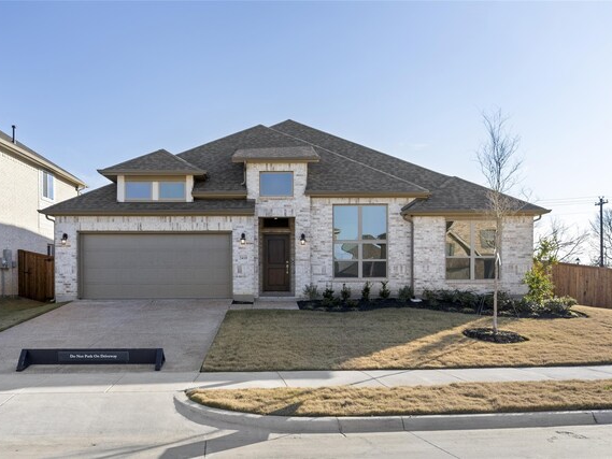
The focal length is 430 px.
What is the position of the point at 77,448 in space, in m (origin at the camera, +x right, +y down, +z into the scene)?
(-2.57, 2.47, 4.72)

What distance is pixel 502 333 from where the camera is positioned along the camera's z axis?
10492 millimetres

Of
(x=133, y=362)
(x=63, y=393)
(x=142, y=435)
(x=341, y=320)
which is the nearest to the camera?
(x=142, y=435)

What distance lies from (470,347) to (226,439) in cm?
637

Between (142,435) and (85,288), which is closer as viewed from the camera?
(142,435)

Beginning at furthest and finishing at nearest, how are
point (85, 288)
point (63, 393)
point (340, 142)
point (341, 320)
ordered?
point (340, 142) > point (85, 288) > point (341, 320) > point (63, 393)

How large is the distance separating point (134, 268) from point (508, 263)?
44.7ft

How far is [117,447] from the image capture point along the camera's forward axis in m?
4.76

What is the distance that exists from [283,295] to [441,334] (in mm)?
6841

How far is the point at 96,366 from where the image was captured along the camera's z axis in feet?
26.3

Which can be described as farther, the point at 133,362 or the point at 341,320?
the point at 341,320

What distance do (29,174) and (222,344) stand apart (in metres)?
16.7

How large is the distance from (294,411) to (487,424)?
2524 mm

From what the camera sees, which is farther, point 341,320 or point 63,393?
point 341,320

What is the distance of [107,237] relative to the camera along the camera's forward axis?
599 inches

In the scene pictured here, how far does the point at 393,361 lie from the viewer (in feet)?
27.4

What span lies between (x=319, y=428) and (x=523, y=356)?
5.55m

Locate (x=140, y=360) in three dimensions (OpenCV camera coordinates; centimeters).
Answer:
(-312, 247, 794)

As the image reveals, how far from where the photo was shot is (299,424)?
533cm

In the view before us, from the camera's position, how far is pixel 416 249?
15.6 metres

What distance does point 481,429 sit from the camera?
5.54 metres

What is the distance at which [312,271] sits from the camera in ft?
51.1

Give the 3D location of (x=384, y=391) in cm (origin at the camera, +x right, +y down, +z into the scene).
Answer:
(117, 243, 640)
